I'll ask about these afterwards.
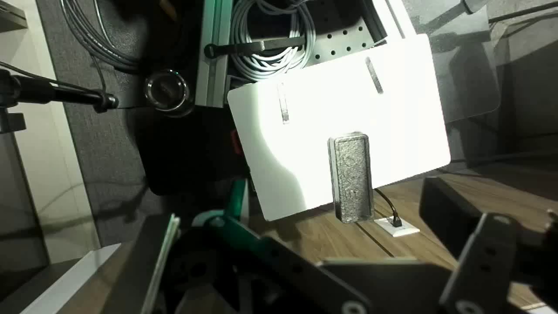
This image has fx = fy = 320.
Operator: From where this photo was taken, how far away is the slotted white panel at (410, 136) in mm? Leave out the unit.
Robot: 475
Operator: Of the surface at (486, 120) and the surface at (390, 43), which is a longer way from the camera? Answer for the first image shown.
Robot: surface at (486, 120)
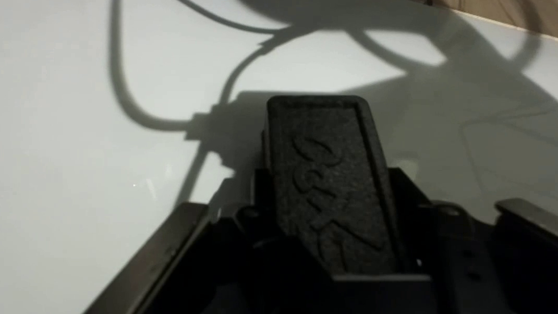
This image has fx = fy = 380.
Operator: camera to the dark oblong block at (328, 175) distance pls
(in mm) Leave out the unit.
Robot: 149
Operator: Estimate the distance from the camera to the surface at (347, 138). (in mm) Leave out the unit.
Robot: 163
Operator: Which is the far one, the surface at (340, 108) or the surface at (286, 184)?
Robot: surface at (340, 108)
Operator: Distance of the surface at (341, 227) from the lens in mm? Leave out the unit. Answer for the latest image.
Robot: 135
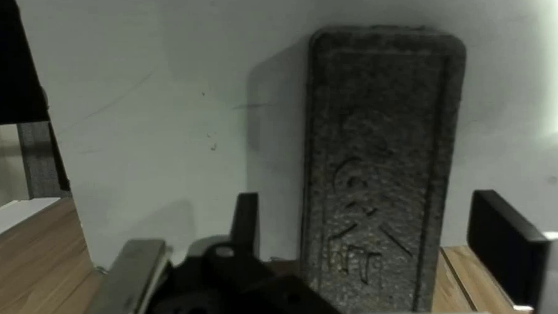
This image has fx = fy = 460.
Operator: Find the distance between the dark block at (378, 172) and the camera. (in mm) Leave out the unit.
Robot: 174
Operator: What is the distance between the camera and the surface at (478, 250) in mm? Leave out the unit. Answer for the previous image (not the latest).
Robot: 102
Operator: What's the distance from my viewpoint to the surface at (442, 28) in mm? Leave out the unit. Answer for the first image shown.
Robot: 529
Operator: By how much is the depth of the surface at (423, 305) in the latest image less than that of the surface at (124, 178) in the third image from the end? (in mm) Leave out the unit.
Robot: 1168
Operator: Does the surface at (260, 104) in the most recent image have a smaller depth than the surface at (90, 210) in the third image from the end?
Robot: yes
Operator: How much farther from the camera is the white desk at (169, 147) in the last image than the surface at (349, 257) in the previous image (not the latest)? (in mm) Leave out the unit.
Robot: 68
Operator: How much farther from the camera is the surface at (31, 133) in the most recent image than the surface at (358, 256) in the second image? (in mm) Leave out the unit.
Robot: 1089
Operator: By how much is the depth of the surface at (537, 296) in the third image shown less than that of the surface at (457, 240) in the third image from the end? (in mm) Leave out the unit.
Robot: 36
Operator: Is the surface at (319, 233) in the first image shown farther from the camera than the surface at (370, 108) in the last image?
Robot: yes
